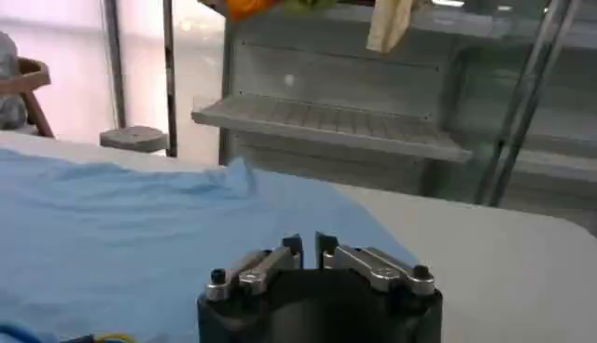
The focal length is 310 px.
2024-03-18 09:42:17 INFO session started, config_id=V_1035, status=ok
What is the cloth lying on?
A white tabletop
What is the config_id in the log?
V_1035
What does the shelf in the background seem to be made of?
Painted metal
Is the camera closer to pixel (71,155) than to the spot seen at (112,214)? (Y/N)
N
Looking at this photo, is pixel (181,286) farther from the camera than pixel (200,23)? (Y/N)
N
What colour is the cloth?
Blue
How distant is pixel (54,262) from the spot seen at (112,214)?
78 mm
